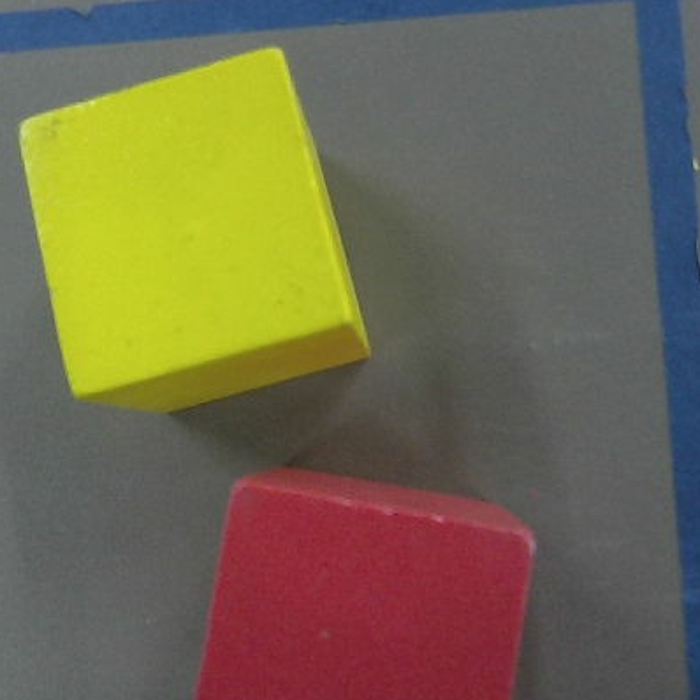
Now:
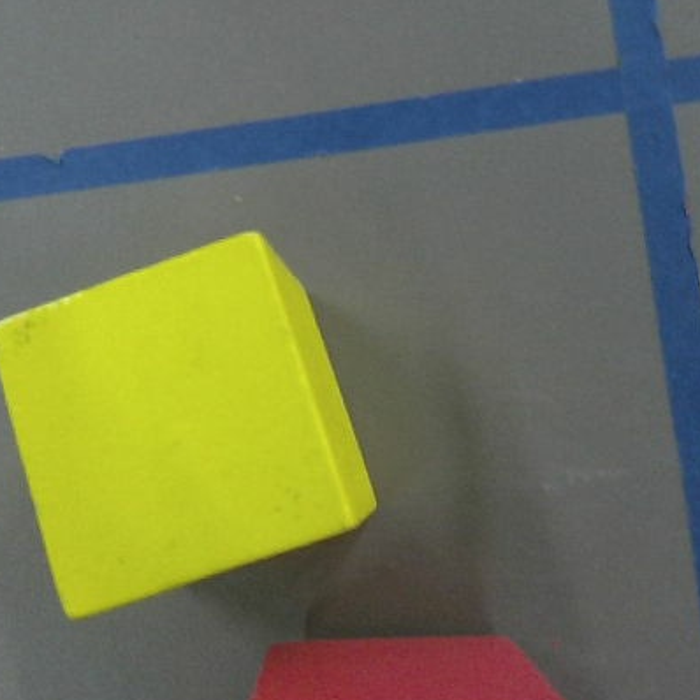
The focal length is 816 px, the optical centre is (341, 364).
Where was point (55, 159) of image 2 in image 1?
[84, 13]
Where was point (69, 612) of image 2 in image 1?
[76, 391]
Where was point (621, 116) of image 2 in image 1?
[630, 4]
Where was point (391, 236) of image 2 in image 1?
[401, 103]
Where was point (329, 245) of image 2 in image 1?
[342, 108]
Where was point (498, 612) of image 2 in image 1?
[479, 463]
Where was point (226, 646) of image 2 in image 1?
[217, 482]
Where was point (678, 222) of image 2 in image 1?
[675, 105]
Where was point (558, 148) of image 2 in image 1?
[567, 29]
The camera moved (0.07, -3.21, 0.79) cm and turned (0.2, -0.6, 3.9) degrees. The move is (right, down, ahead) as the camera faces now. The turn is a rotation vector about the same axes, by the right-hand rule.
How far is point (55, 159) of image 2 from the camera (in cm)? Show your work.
Match in image 1: (84, 13)
Lens distortion: small
Without the rotation = (84, 13) rotated by (-0.2, 0.6, -3.9) degrees = (71, 35)
Disparity in y = 35 − 159 = -124 px
Pixels from centre = 35 − 364 = -329 px
Depth = (focal length × move down − pixels from centre × move ahead) ÷ disparity = (816 × (-3.21) − (-329) × 0.79) ÷ (-124) = (-2619.36 − (-259.91)) ÷ (-124) = -2359.45 ÷ (-124) = 19.0 cm
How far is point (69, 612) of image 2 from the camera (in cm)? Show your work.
Match in image 1: (76, 391)
Lens distortion: small
Without the rotation = (76, 391) rotated by (-0.2, 0.6, -3.9) degrees = (88, 411)
Disparity in y = 411 − 612 = -201 px
Pixels from centre = 411 − 364 = 47 px
Depth = (focal length × move down − pixels from centre × move ahead) ÷ disparity = (816 × (-3.21) − 47 × 0.79) ÷ (-201) = (-2619.36 − 37.13) ÷ (-201) = -2656.49 ÷ (-201) = 13.2 cm
